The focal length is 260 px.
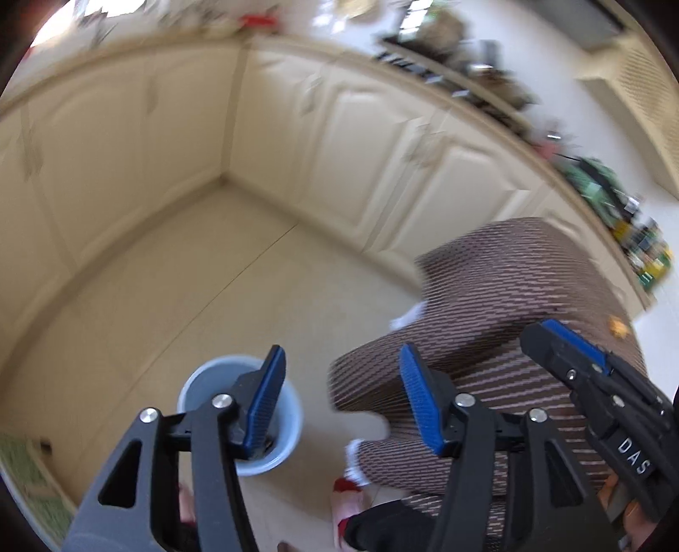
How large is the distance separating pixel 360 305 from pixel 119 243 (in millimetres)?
1029

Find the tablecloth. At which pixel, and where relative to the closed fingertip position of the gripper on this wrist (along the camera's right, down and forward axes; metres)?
(500, 297), offset (0.180, -0.020, 0.126)

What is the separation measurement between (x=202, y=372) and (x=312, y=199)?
2.655 feet

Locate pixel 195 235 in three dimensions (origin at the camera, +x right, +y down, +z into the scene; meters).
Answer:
(-0.619, -0.204, 0.972)

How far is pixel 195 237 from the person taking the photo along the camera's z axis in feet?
3.170

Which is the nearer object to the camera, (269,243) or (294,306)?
(294,306)

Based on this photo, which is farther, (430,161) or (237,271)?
(237,271)

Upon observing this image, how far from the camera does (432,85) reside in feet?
1.972

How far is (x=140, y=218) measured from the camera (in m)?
0.797

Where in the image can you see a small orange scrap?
(617, 326)

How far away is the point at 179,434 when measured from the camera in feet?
0.197

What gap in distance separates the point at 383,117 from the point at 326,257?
0.627 m

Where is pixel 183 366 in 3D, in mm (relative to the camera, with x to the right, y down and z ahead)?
(-482, 250, 663)

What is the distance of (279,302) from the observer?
0.920 meters

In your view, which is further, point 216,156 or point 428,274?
point 216,156

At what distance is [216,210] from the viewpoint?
109.7 cm

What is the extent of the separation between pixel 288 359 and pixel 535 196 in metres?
0.959

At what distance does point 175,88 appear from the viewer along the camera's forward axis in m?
0.567

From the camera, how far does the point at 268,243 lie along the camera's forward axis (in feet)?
3.539
